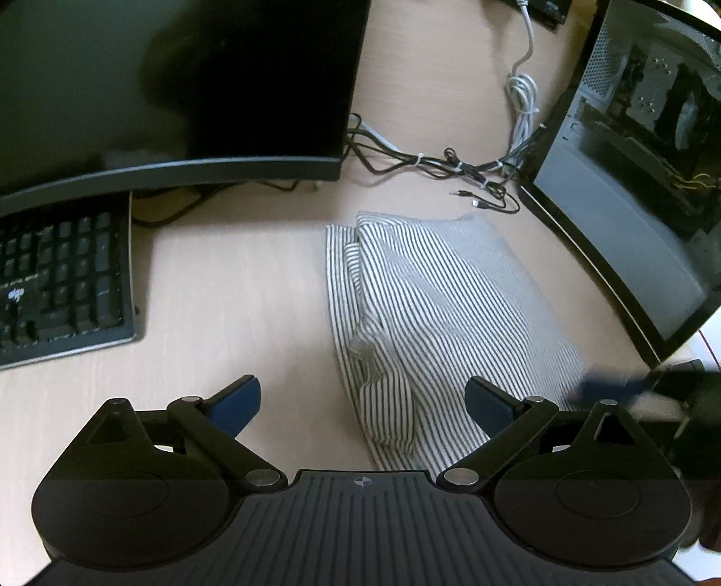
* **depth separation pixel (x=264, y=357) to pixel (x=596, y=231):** 141 millimetres
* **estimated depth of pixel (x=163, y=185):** 196 millimetres
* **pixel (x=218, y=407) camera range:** 99 millimetres
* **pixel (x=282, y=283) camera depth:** 273 millimetres
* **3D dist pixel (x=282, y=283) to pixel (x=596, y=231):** 397 millimetres
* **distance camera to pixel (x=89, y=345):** 181 millimetres
